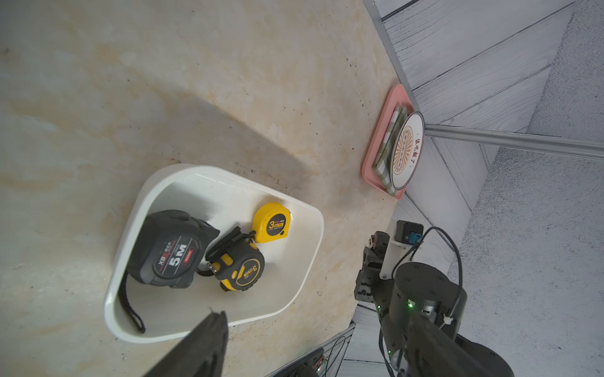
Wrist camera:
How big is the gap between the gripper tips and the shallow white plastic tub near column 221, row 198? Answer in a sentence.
The gap from the gripper tips to the shallow white plastic tub is around 21.2 centimeters.
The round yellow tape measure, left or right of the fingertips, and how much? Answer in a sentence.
The side-to-side move that centers the gripper on the round yellow tape measure is 5.4 centimeters left.
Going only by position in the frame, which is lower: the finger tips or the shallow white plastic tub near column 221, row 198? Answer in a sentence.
In the frame, the finger tips appear lower than the shallow white plastic tub near column 221, row 198.
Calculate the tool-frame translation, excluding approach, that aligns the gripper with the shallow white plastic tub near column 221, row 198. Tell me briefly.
Move the gripper 11.2 centimeters left and 3.2 centimeters down.
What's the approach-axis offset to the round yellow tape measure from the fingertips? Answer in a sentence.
The fingertips would come level with the round yellow tape measure after a forward move of 19.7 centimeters.
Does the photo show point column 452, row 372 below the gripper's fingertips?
Yes.
